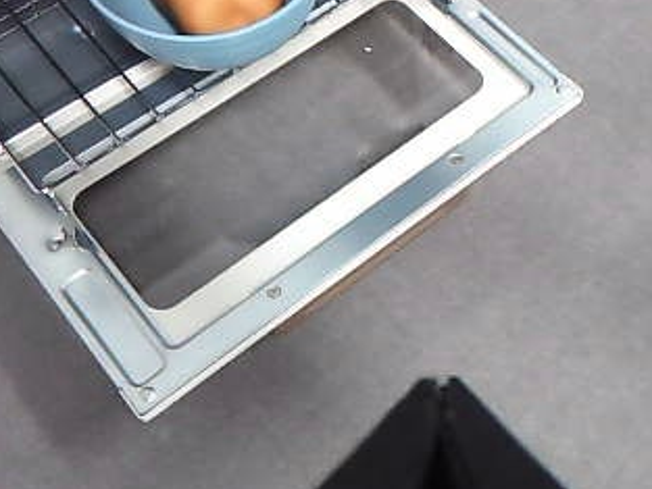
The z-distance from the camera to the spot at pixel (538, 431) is 48.1 centimeters.
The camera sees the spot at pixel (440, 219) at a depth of 54.0 centimeters.
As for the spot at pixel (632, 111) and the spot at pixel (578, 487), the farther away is the spot at pixel (632, 111).
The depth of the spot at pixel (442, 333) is 50.9 centimeters.
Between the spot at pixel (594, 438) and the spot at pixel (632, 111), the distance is 20.7 centimeters.
